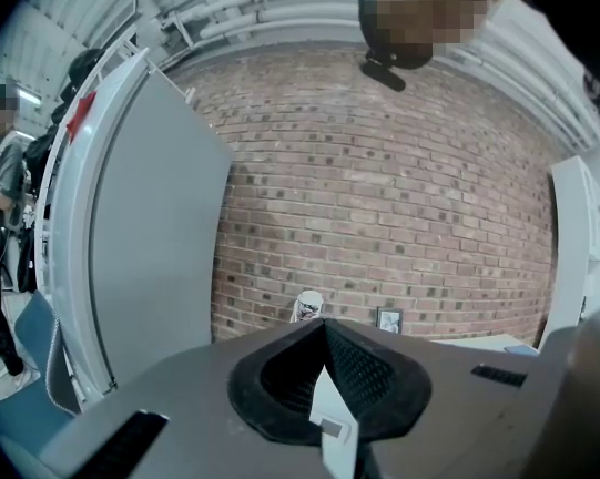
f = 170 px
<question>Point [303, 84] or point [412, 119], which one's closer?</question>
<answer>Between point [412, 119] and point [303, 84], the one that comes first in depth is point [412, 119].</answer>
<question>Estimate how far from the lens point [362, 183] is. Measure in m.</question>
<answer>The camera sees point [362, 183] at a depth of 0.648 metres.</answer>
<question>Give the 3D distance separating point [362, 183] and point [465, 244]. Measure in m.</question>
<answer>Measured point to point, point [362, 183] and point [465, 244] are 0.559 metres apart.</answer>
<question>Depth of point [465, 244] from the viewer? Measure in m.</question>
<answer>Point [465, 244] is at a depth of 0.547 metres.</answer>
